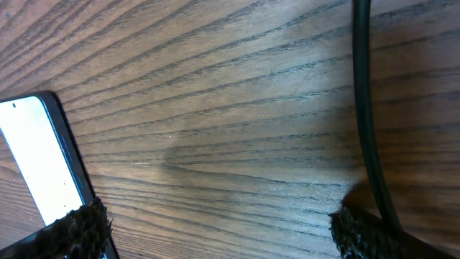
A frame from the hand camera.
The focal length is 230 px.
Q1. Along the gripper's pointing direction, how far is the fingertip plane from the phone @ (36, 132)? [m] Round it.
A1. Around 0.07 m.

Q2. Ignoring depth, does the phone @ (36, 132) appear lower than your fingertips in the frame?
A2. No.

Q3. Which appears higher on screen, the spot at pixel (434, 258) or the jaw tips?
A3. The jaw tips.

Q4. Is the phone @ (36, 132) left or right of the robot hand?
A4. Left.

